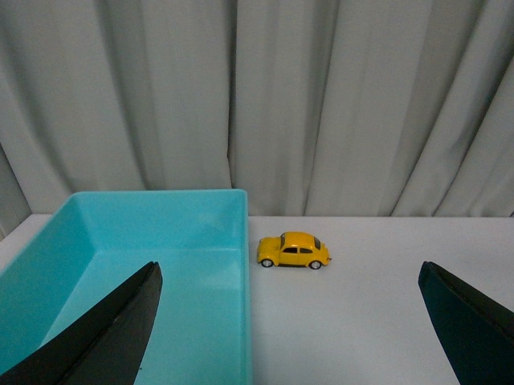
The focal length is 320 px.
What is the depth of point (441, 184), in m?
0.53
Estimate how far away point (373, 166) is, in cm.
50.1
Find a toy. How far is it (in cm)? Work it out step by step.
Pixel: (291, 249)
Opposite edges: (258, 248), (328, 251)
Span in the image = √((328 - 258)² + (251 - 248)²) = 70 px
Physical span ≈ 9.9 cm
Depth = focal length × physical span / span in the image = 320 × 9.9 / 70 = 45.3 cm
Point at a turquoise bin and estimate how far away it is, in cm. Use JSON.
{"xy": [102, 236], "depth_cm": 47.2}
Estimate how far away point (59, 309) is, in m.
0.39
